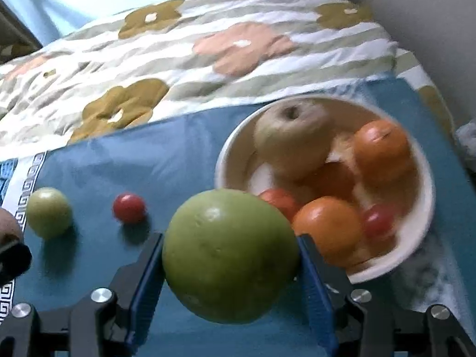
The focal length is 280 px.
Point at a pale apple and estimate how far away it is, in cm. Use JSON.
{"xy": [293, 142], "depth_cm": 22.7}
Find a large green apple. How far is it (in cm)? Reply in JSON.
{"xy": [230, 255], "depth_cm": 8.5}
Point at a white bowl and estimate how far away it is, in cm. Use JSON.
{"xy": [424, 221], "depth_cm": 19.2}
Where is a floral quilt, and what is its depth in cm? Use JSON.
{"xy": [145, 61], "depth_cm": 78.2}
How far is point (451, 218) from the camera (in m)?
0.21
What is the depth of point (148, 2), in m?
1.28
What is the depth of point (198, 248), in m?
0.09
